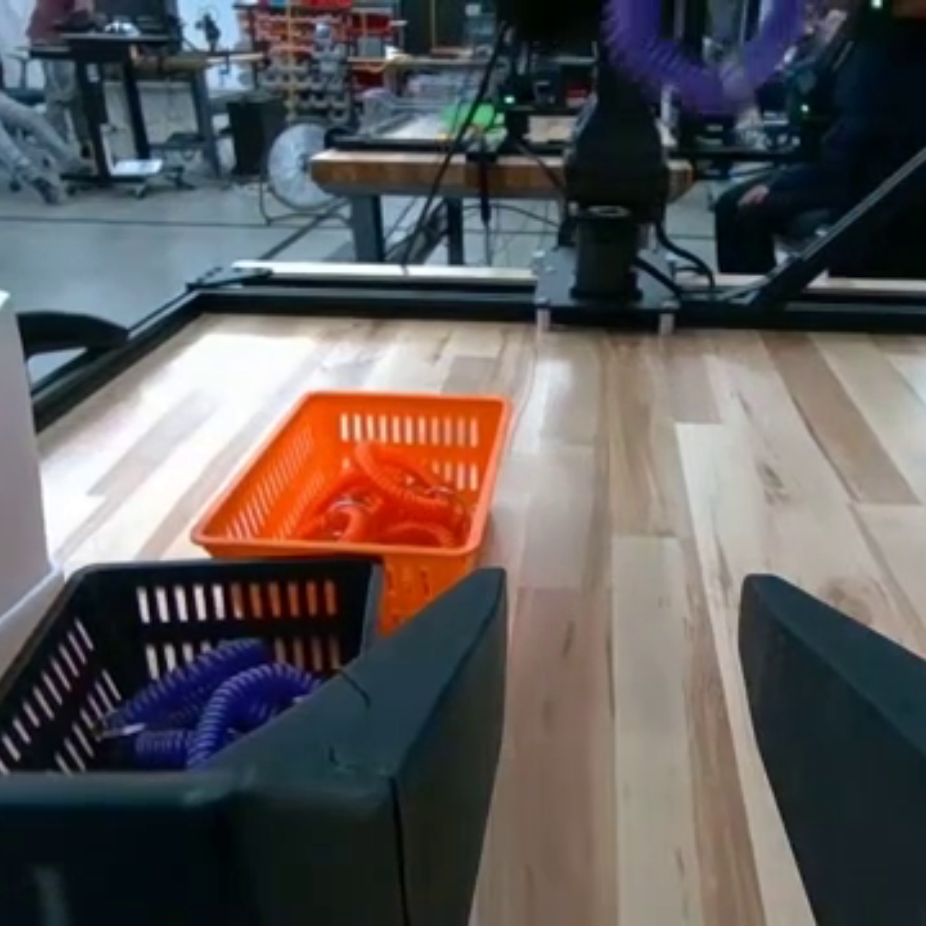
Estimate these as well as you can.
[request] Along the tool's up/down axis, how far is the purple coiled plastic spring keychain @ (268,685) from the gripper's pointing line? I need it in cm.
[reply] Around 10.2 cm down, I think.
[request] sideways move needed to align with the purple coiled plastic spring keychain @ (268,685)? I need it in cm.
[reply] 10.7 cm left, approximately.
[request] Is the orange basket @ (446,428) inside 50 cm of the manipulator's finger tips? (Y/N)
[reply] Y
[request] would 8 cm of forward travel leave the gripper short of the purple coiled plastic spring keychain @ (268,685)
(Y/N)
[reply] Y
